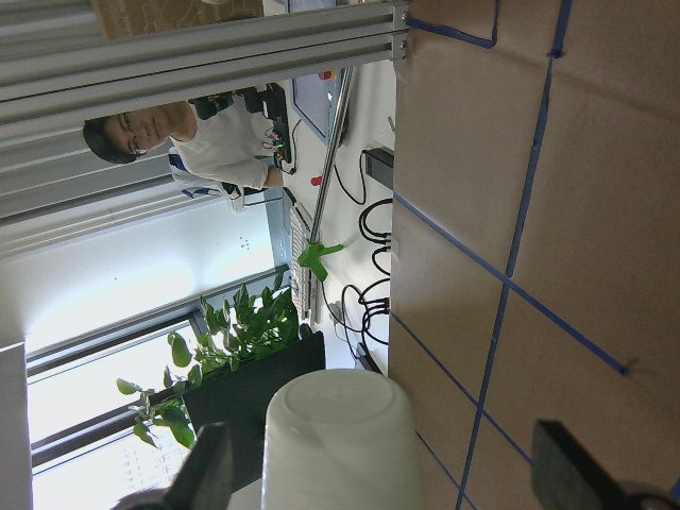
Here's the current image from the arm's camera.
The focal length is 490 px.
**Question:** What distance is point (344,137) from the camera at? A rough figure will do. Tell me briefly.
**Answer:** I'd say 99 cm.

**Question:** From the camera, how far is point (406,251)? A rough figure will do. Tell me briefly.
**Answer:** Depth: 77 cm.

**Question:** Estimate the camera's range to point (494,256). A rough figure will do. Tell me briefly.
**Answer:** It's roughly 58 cm from the lens.

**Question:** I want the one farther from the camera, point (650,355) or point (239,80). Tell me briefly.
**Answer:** My answer is point (239,80).

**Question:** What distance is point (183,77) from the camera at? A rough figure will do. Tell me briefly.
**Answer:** Looks like 48 cm.

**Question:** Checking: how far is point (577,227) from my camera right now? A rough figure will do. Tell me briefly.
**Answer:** Roughly 46 cm.

